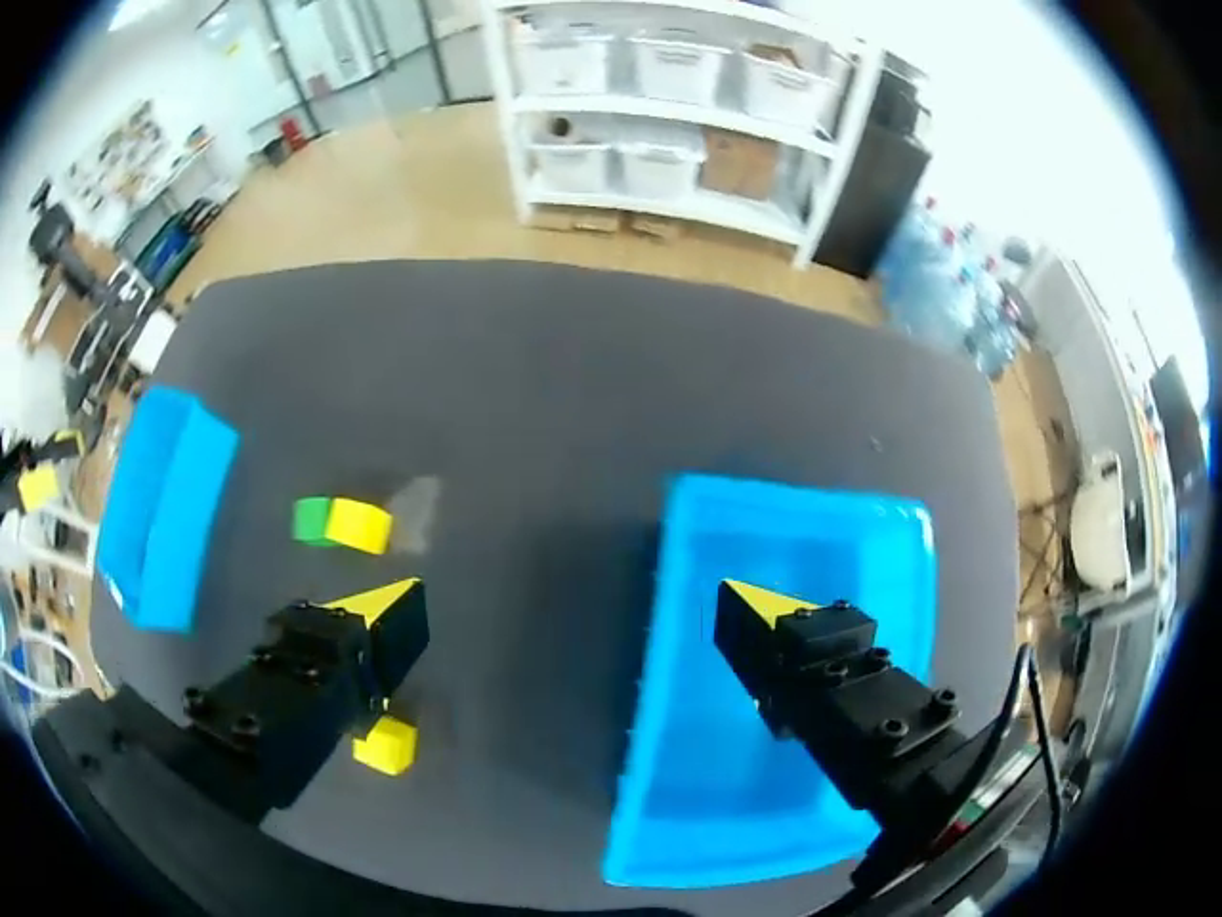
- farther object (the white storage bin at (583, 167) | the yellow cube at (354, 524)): The white storage bin.
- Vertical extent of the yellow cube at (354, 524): 3.1 centimeters.
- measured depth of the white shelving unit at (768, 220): 117.5 centimeters.
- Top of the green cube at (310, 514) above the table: 3.2 centimeters.
